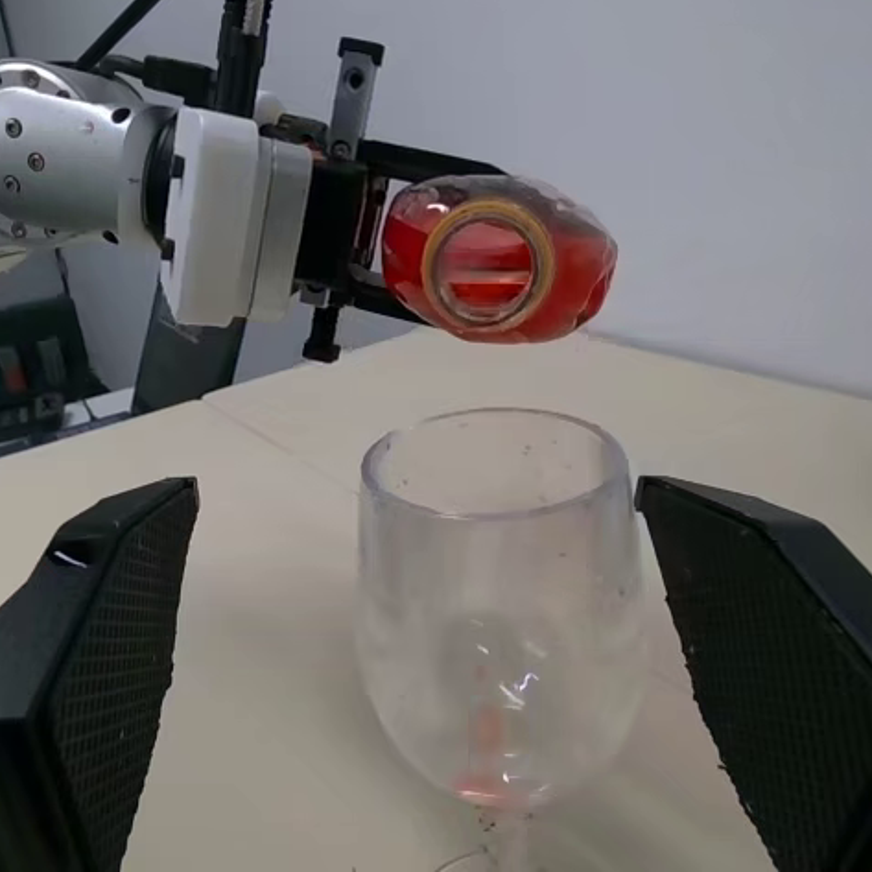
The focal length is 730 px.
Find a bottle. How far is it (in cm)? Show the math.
Location: (496, 259)
Edge pixels: (384, 259), (614, 259)
Size in pixels = 614 - 384 = 230 px
True size ≈ 6.1 cm
Distance from the camera = focal length × true size / size in pixels = 730 × 6.1 / 230 = 19.4 cm
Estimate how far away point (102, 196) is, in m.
0.237
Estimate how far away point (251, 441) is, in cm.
65.7
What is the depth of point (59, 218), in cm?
24.6
